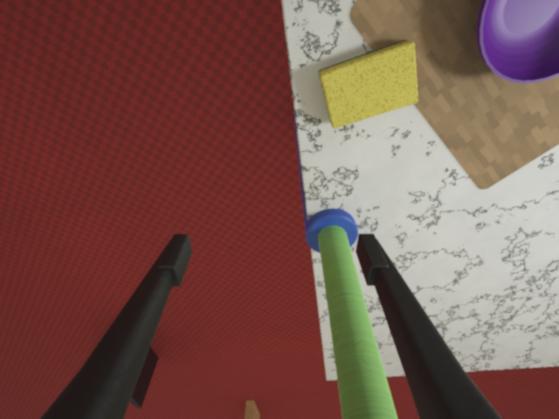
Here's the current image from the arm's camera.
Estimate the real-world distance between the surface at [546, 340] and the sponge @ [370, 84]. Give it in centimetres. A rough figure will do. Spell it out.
eighty-one centimetres

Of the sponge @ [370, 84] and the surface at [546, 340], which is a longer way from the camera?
the surface at [546, 340]

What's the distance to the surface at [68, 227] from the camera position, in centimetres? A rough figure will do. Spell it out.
one hundred thirty-nine centimetres

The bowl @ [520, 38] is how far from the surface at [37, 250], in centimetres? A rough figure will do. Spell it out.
one hundred ninety-two centimetres

